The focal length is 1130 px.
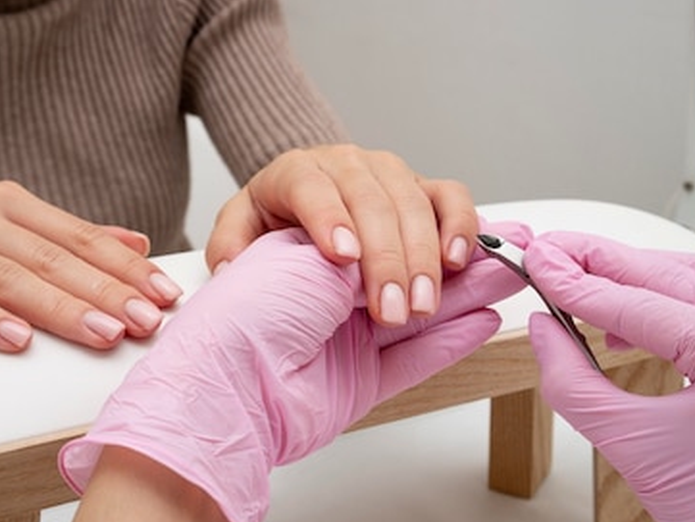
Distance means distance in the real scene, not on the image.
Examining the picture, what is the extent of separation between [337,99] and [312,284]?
62.1 inches

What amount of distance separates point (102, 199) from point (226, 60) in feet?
0.61

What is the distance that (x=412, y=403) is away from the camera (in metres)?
0.69

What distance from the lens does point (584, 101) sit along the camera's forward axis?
1.60m

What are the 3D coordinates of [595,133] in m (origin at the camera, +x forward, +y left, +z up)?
(1.60, -0.35, 0.18)

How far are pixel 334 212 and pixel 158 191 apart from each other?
558 millimetres

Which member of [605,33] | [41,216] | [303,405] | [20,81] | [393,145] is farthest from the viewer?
[393,145]

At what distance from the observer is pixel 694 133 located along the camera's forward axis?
3.77 feet

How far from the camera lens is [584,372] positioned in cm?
58

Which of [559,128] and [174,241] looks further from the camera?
[559,128]

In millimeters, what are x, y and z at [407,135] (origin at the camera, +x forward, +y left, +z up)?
(1965, -103, 217)

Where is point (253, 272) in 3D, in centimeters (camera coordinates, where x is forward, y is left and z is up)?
(58, 5, -1)

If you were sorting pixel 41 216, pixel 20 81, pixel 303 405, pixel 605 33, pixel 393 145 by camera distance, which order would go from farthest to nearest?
pixel 393 145, pixel 605 33, pixel 20 81, pixel 41 216, pixel 303 405

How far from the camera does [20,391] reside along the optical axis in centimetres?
58

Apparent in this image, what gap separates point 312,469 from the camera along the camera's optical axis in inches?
39.2

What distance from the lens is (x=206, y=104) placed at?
112 centimetres

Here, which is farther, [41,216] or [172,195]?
[172,195]

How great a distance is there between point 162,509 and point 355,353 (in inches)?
6.6

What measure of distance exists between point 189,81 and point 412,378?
61 centimetres

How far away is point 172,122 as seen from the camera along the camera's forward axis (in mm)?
1166

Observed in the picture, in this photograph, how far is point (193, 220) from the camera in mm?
1658

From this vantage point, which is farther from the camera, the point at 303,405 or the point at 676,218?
the point at 676,218

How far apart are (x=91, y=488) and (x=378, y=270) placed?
19cm
